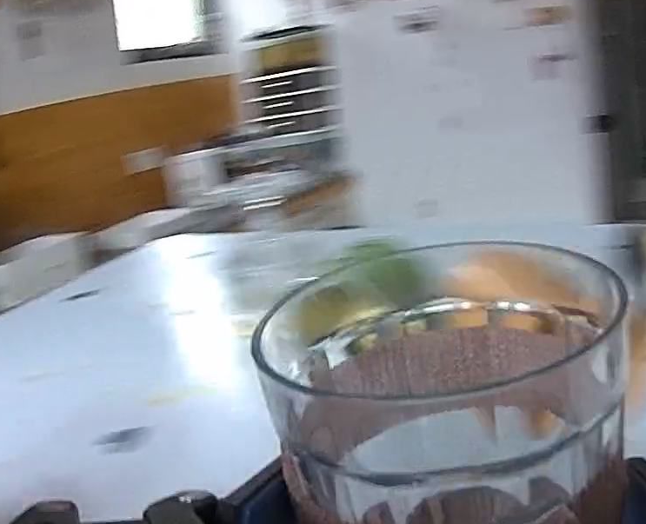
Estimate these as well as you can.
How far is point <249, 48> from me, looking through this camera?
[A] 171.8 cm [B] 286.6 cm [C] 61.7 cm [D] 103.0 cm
B
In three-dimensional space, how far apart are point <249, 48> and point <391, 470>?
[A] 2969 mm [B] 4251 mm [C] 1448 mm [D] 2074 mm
A
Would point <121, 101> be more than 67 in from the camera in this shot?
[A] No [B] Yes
B
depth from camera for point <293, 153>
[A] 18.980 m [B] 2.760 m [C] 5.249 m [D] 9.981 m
B
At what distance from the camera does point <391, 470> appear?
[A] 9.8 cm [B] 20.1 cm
A
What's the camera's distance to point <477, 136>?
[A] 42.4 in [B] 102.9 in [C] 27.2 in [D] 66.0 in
B
